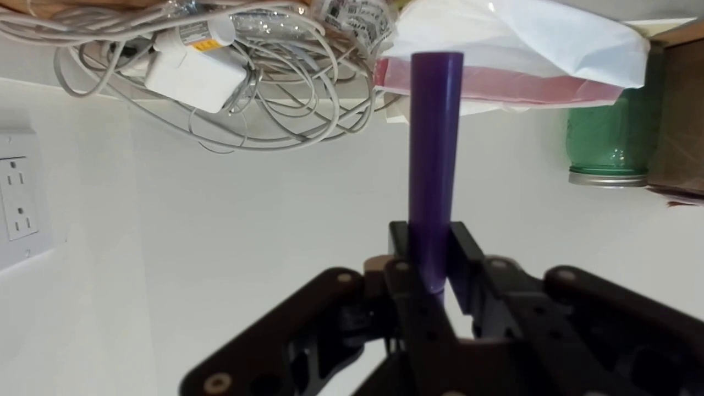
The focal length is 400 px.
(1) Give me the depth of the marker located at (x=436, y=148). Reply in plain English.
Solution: Looks like 13.9 cm.
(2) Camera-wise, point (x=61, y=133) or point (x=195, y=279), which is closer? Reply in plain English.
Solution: Going with point (x=61, y=133).
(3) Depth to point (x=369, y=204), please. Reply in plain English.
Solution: It's about 55.7 cm away.
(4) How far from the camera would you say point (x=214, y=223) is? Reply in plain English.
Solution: Point (x=214, y=223) sits about 55.3 cm away.
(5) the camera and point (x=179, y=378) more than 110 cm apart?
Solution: no
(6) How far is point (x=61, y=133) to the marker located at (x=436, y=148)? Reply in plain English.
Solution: Close to 42.4 cm.
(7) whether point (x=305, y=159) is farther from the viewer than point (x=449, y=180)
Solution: yes
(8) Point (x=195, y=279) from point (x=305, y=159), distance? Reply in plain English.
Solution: Approximately 23.0 cm.
